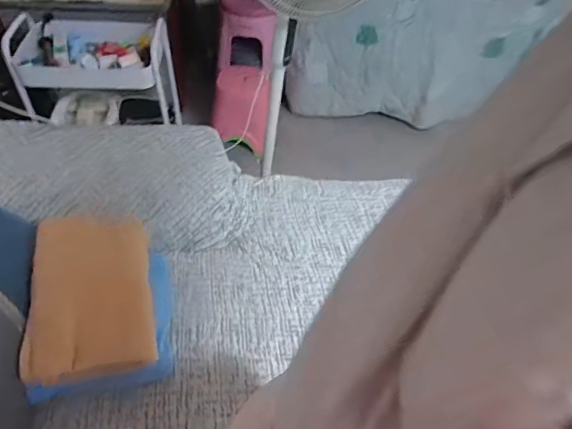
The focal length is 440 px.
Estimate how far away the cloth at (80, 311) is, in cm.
92.8
